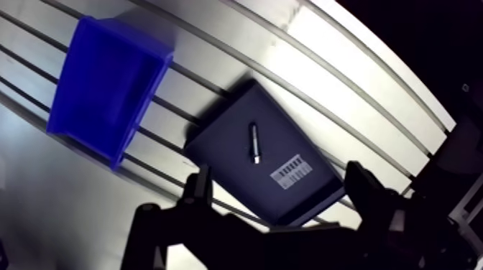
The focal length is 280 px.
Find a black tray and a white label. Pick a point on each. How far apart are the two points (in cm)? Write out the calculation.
Black tray: pixel (230, 129), depth ~ 35.1 cm
White label: pixel (291, 173), depth ~ 37.9 cm
Gap across the image ~ 10.5 cm
Depth gap = 37.9 - 35.1 = 2.8 cm
Total distance = sqrt(gap across the image**2 + depth gap**2) = sqrt(10.5**2 + 2.8**2) = 10.9 cm
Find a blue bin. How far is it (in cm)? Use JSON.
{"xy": [108, 87], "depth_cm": 33.1}
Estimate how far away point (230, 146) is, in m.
0.362
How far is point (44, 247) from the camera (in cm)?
46.4
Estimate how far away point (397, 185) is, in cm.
39.9
